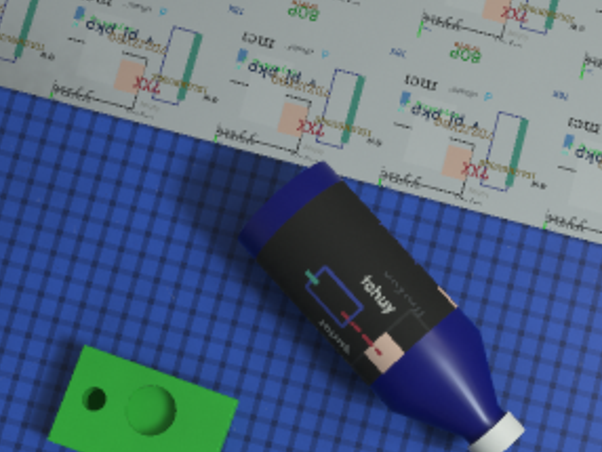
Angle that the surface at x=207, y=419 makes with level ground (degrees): 0
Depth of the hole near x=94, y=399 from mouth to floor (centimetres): 1.7
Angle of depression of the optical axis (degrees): 78
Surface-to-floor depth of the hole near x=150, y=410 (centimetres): 0.7
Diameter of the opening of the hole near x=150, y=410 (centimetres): 2.8
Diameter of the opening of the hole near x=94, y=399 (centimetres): 1.3
